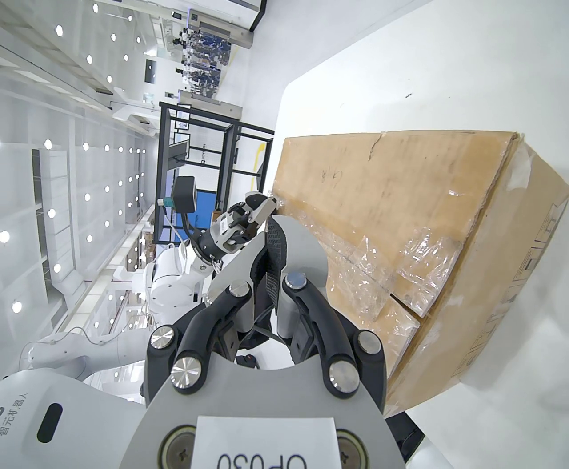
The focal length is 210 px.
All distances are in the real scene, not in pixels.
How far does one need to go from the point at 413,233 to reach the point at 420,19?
0.392 metres

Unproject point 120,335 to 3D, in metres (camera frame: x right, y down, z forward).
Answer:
(-0.407, 0.283, 0.554)

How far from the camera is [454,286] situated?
12.4 cm

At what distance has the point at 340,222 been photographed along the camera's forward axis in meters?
0.218

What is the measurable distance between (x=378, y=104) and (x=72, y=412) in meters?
0.764

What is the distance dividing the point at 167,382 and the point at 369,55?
0.561m

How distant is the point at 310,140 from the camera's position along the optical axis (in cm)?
28.5

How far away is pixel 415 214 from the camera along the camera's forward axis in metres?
0.143

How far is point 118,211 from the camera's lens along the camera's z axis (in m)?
5.608

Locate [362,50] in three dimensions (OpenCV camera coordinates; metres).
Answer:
(0.184, -0.371, 0.414)

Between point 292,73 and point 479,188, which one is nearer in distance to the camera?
point 479,188

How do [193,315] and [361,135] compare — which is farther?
[361,135]

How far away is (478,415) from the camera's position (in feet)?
0.680

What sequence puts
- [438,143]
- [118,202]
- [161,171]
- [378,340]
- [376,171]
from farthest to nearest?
[118,202] > [161,171] > [376,171] > [438,143] > [378,340]

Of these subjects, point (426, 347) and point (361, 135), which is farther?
point (361, 135)

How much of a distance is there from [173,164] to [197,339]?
2.376m

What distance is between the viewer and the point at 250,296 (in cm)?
8.6

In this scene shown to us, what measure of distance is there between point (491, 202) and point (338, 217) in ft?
0.419

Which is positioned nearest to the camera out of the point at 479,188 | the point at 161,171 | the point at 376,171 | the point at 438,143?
the point at 479,188

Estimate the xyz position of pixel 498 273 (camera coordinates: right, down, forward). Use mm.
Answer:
(170, 33, 147)

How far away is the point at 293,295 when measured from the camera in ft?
0.267

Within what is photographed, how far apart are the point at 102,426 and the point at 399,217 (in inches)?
21.72

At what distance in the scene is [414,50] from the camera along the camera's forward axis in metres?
0.309
